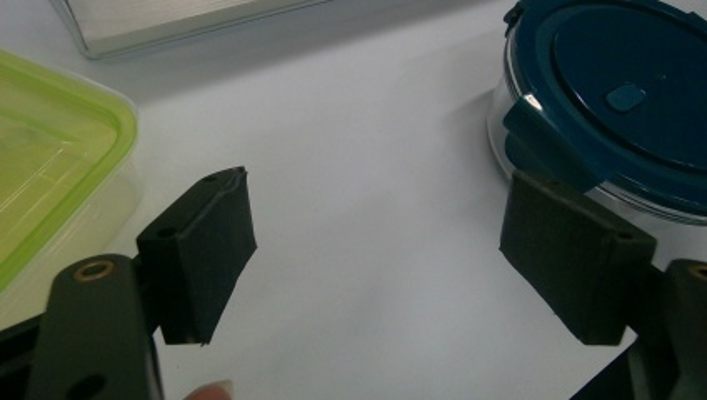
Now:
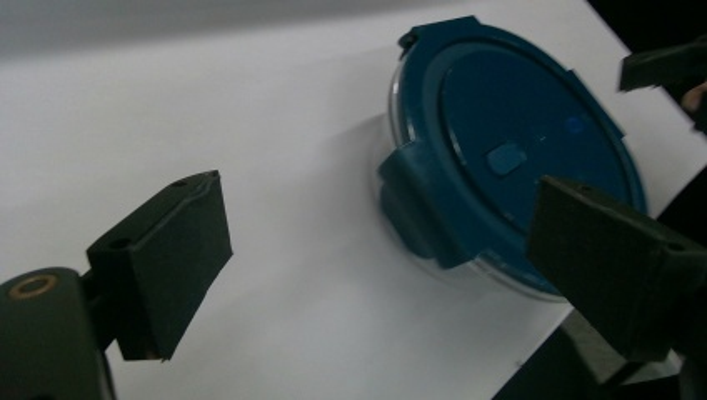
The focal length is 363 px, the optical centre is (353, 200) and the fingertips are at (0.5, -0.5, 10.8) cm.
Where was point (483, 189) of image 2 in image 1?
[606, 123]
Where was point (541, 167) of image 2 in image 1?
[664, 101]
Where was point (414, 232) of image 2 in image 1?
[542, 168]
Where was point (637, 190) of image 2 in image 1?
out of view
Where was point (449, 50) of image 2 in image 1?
[555, 15]
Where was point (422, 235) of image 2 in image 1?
[551, 170]
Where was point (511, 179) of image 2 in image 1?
[633, 114]
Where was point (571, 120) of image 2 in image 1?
[693, 58]
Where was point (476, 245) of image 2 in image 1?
[606, 171]
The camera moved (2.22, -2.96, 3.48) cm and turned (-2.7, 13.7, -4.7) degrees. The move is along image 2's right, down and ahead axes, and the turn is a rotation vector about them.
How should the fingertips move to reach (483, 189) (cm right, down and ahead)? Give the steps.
Same point in image 1: (606, 123)
Lens distortion: small
Without the rotation = (606, 123) rotated by (2.7, -13.7, 4.7) degrees = (500, 131)
Parallax in y = 131 - 189 = -58 px
Pixels from centre = 131 - 200 = -69 px
Depth = (focal length × move down - pixels from centre × move ahead) / parallax = (363 × (-2.96) - (-69) × 3.48) / (-58) = (-1074.48 - (-240.12)) / (-58) = -834.36 / (-58) = 14.4 cm
Right of the camera = (x - centre x) × depth / focal length = (483 - 353) × 14.4 / 363 = 5.2 cm
Down from the camera = (y - centre y) × depth / focal length = (189 - 200) × 14.4 / 363 = -0.4 cm
Offset = (right, down, depth) - fingertips = (5.2, -0.4, 14.4) - (0.5, -0.5, 10.8) = (4.7, 0.1, 3.6) cm
Between the fingers? no
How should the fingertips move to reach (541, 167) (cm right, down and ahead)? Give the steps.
Same point in image 1: (664, 101)
Lens distortion: small
Without the rotation = (664, 101) rotated by (2.7, -13.7, 4.7) degrees = (546, 118)
Parallax in y = 118 - 167 = -49 px
Pixels from centre = 118 - 200 = -82 px
Depth = (focal length × move down - pixels from centre × move ahead) / parallax = (363 × (-2.96) - (-82) × 3.48) / (-49) = (-1074.48 - (-285.36)) / (-49) = -789.12 / (-49) = 16.1 cm
Right of the camera = (x - centre x) × depth / focal length = (541 - 353) × 16.1 / 363 = 8.3 cm
Down from the camera = (y - centre y) × depth / focal length = (167 - 200) × 16.1 / 363 = -1.5 cm
Offset = (right, down, depth) - fingertips = (8.3, -1.5, 16.1) - (0.5, -0.5, 10.8) = (7.8, -1.0, 5.3) cm
Between the fingers? no
